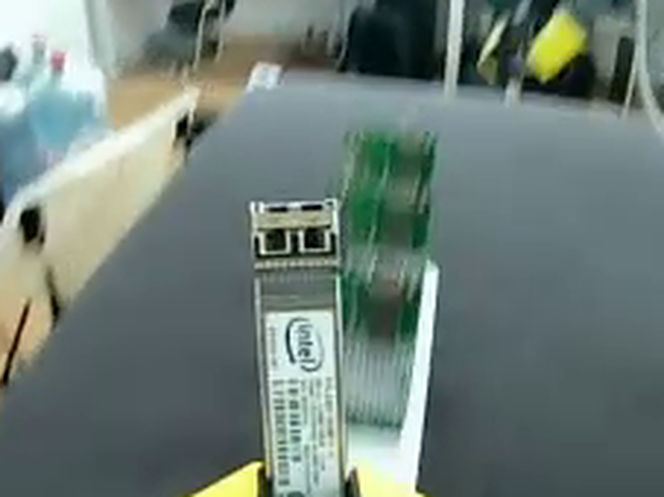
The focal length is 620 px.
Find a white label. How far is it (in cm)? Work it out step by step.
Pixel: (299, 340)
Opposite edges: (266, 416), (339, 414)
Size in pixels = sqrt((339 - 266)^2 + (416 - 414)^2) = 73 px
Physical size: about 1.3 cm
Distance from the camera = focal length * physical size / size in pixels = 620 * 1.3 / 73 = 11.0 cm
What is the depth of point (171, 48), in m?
2.231
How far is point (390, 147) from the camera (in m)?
0.419
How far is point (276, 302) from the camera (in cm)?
11.0
